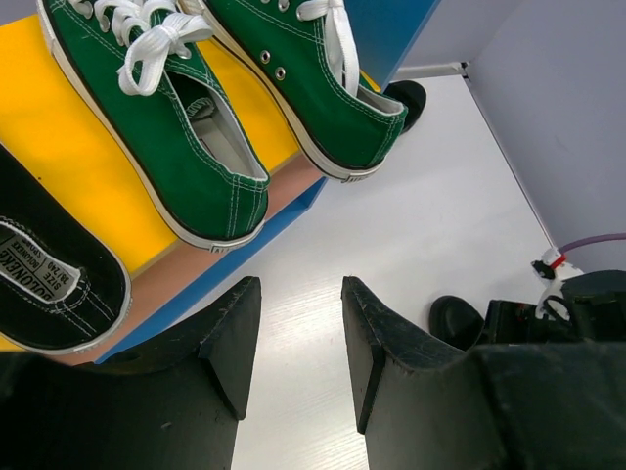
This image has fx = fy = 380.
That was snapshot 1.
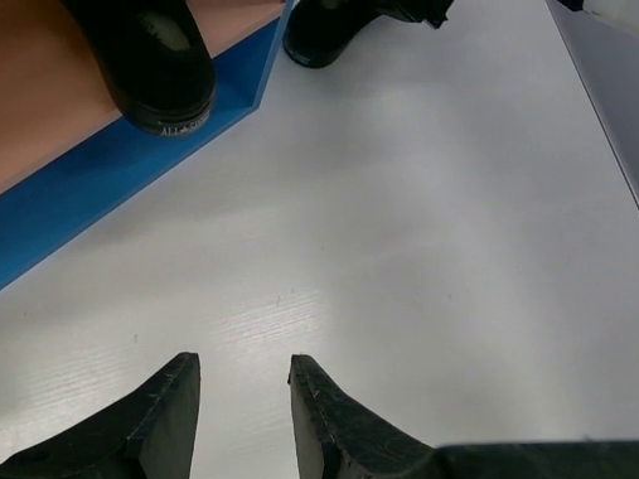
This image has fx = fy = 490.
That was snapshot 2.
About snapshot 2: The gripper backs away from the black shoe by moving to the right.
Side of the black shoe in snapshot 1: left.
